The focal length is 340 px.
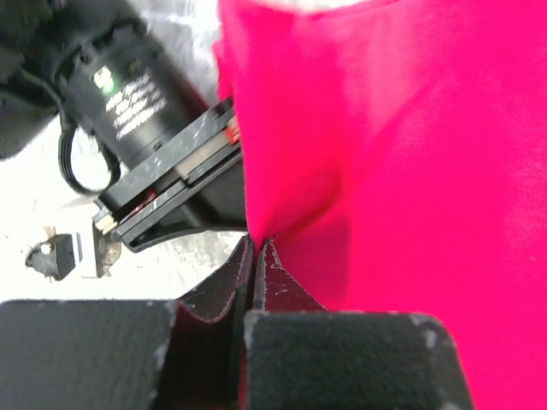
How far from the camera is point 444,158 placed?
177mm

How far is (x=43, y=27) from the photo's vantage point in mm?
141

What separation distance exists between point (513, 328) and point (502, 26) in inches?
5.95

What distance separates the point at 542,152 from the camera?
16.2 cm

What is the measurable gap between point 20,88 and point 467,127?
0.746 feet

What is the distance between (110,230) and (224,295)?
105mm

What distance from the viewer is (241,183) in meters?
0.175

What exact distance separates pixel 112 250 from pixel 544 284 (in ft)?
0.842

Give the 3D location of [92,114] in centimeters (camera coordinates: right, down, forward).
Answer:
(-8.6, -4.5, 15.9)

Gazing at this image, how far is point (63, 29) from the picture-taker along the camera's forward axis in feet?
0.469

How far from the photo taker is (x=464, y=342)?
0.176m

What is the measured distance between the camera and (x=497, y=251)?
17.1 cm

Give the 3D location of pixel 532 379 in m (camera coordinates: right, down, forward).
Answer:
(0.130, 0.086, 0.166)

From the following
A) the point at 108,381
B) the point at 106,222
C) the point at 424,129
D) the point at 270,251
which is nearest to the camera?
the point at 108,381

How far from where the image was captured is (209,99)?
244 millimetres

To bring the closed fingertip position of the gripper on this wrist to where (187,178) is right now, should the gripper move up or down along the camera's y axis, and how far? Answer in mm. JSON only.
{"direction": "up", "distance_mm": 31}

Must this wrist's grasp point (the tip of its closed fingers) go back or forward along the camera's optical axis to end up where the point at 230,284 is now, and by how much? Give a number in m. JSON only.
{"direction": "back", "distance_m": 0.057}

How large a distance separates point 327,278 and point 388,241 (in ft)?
0.132

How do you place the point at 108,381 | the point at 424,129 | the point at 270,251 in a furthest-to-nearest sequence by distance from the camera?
the point at 424,129 → the point at 270,251 → the point at 108,381

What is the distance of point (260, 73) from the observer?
16.5cm

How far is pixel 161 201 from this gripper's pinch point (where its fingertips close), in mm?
54

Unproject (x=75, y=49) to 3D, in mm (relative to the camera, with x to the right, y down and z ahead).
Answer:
(-86, -69, 145)

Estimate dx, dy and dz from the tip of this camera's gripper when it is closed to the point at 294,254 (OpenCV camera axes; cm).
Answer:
(1.8, 0.9, 3.8)

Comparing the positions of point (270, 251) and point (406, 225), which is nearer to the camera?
point (270, 251)

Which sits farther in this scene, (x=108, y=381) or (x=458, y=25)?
(x=458, y=25)

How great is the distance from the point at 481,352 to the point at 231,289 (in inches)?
6.18
